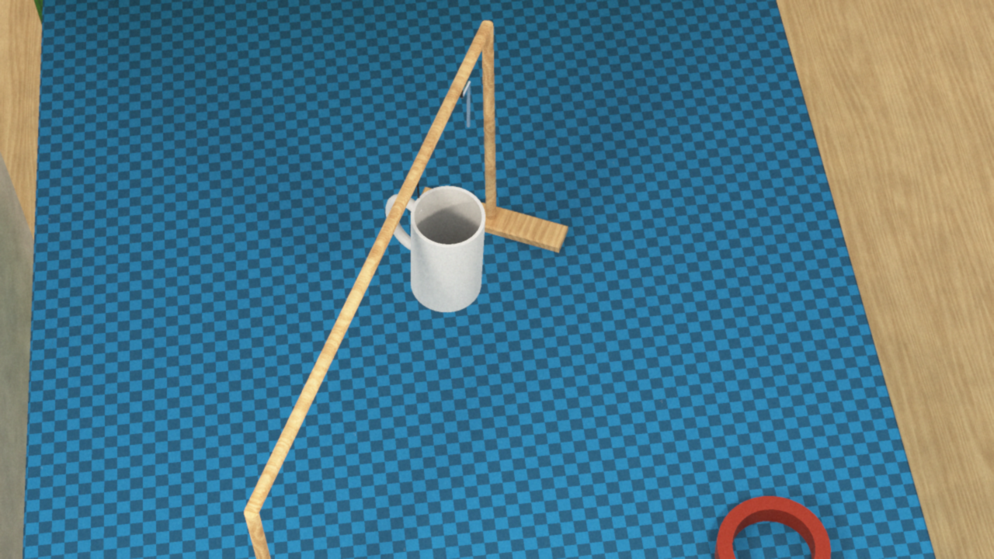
In reality, the mug is 7cm wide.
